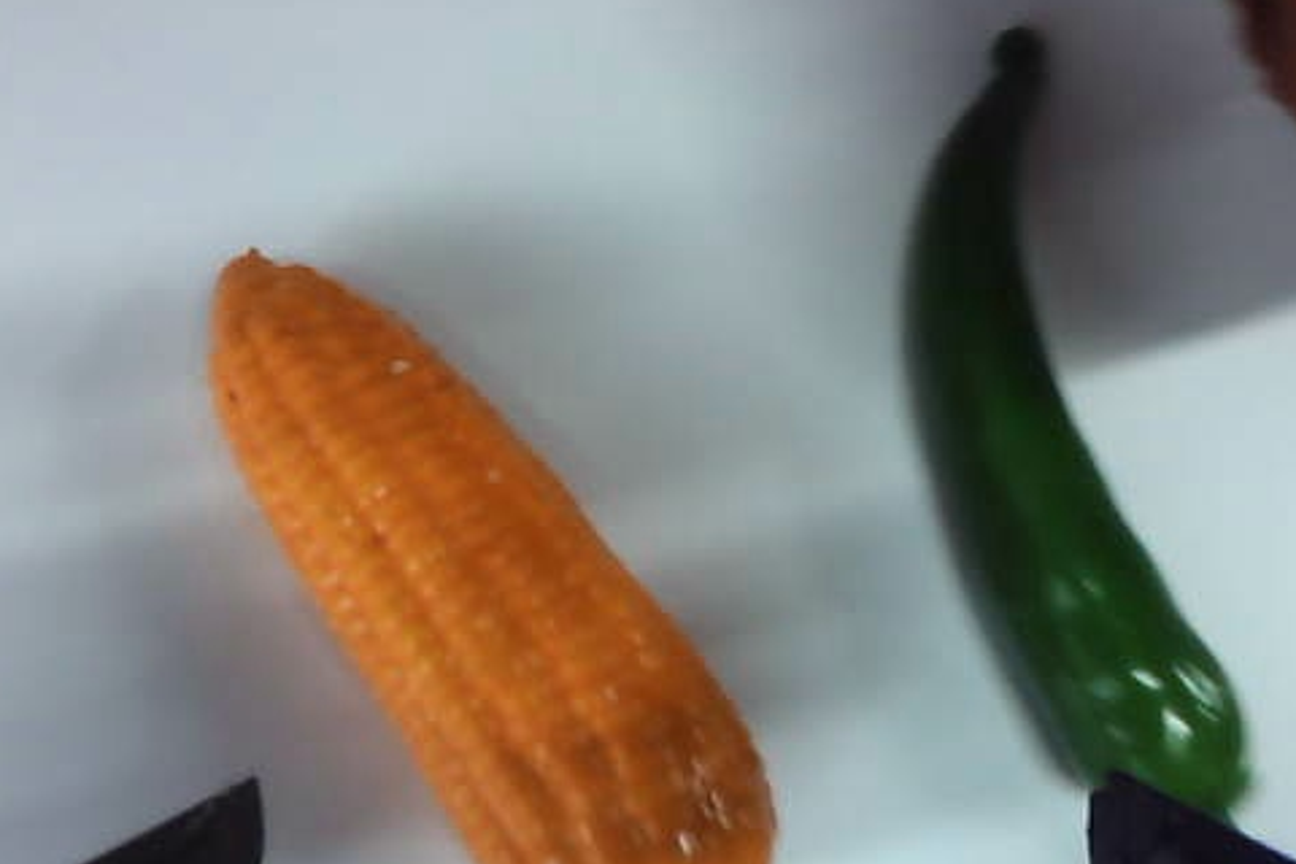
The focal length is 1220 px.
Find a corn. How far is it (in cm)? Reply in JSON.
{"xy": [587, 757], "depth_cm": 17.8}
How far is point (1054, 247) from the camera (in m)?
0.268
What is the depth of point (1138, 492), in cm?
26.4
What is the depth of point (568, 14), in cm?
25.9
